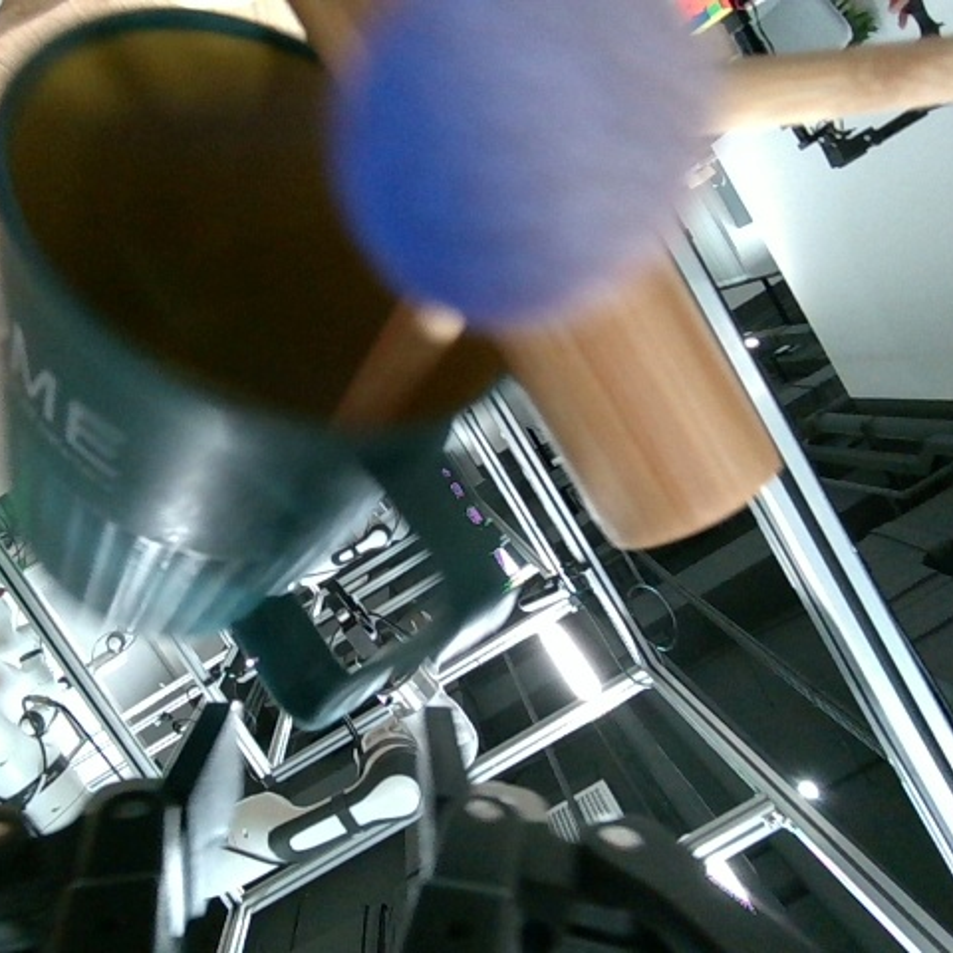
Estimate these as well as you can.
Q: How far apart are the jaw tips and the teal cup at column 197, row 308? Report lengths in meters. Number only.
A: 0.100
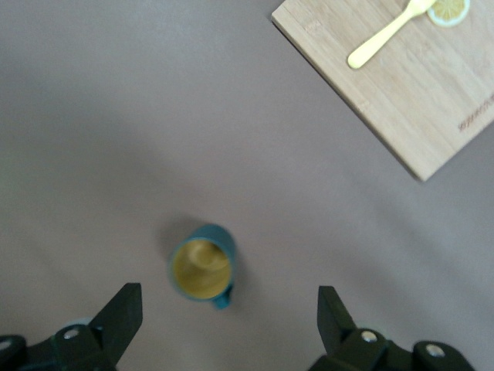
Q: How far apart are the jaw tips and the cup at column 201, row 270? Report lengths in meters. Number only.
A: 0.310
